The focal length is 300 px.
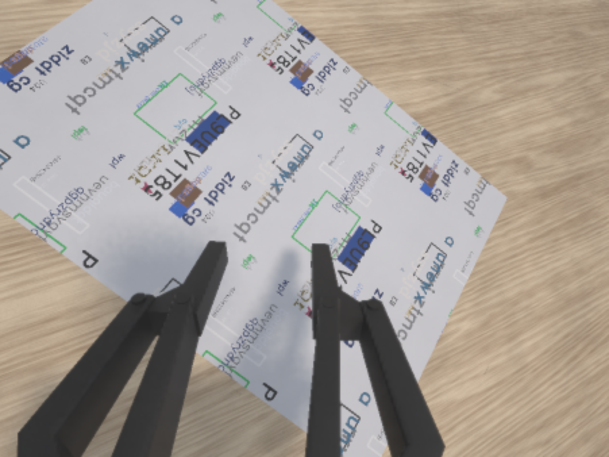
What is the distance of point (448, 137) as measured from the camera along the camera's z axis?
0.762 feet

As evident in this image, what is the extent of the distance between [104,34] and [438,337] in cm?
27.6

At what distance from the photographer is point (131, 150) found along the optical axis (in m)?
0.170

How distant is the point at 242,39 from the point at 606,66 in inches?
13.92

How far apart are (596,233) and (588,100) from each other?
12.8 centimetres

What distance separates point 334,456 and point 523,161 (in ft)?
0.881

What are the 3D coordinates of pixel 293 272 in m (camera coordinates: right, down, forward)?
(-0.006, 0.026, 0.180)

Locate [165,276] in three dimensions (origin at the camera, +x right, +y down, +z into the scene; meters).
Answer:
(-0.074, 0.026, 0.161)

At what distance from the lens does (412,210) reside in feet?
0.689

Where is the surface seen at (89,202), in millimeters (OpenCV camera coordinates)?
(-114, -14, 159)

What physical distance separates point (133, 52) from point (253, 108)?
78 millimetres

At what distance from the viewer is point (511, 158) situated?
24.4cm

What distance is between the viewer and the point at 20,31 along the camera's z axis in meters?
0.168

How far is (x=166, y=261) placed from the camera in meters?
0.163

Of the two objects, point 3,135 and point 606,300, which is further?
point 606,300

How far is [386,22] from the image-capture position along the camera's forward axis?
0.240 metres

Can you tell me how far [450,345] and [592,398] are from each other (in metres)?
0.118

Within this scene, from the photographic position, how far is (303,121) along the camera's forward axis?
0.202 m

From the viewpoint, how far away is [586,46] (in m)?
0.301
